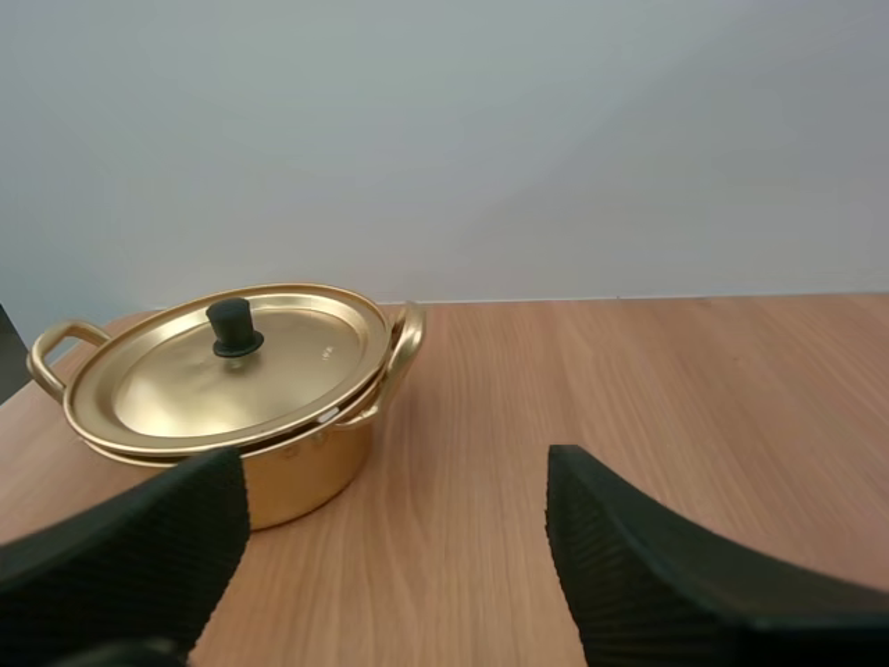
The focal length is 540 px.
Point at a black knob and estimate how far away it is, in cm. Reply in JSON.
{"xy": [229, 316], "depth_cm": 26.5}
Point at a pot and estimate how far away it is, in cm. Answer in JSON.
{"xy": [292, 389], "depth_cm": 25.0}
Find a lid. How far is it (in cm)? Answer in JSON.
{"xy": [242, 367], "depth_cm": 26.4}
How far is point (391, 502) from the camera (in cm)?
29.4
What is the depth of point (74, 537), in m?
0.072
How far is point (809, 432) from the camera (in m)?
0.327
